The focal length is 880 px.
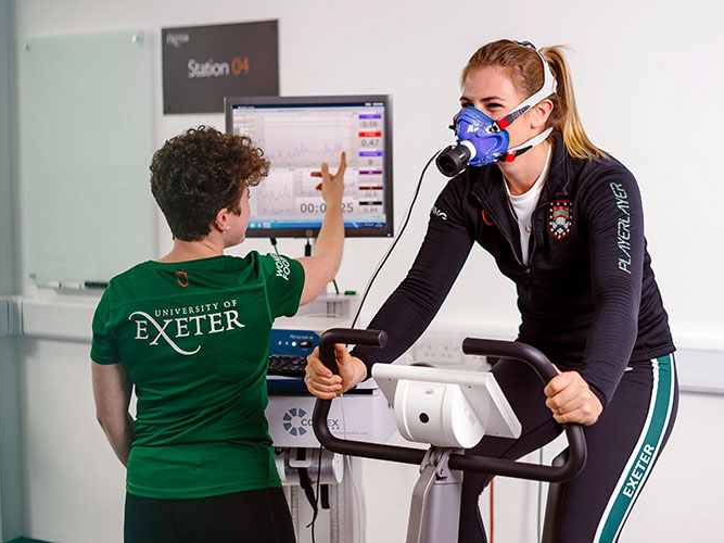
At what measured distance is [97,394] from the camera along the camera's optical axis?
178 centimetres

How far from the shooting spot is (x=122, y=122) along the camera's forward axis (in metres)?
3.10

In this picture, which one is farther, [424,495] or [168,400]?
[168,400]

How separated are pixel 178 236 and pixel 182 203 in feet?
0.23

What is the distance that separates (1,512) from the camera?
3.37 meters

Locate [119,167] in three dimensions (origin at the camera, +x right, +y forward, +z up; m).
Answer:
(-0.87, 3.13, 0.37)

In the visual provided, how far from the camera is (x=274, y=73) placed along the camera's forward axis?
289 cm

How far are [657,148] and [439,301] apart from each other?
1039 mm

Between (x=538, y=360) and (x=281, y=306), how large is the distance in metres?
0.72

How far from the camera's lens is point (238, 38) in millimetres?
2924

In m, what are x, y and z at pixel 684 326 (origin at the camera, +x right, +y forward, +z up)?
(0.89, 2.49, -0.15)

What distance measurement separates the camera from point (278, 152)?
7.48ft

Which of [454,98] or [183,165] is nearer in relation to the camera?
[183,165]

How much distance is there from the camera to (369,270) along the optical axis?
284 centimetres

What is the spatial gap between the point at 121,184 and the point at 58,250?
1.27 ft

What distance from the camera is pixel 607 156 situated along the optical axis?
1.70 meters

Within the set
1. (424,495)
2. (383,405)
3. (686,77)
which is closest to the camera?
(424,495)

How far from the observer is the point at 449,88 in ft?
8.81

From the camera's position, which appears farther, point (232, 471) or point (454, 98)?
point (454, 98)

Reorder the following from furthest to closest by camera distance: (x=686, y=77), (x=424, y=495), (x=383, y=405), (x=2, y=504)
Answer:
(x=2, y=504) → (x=686, y=77) → (x=383, y=405) → (x=424, y=495)

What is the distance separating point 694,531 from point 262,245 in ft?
5.19

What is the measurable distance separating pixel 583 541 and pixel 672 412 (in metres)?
0.31

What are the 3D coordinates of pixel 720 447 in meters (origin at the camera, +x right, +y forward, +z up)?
(0.99, 2.49, -0.49)
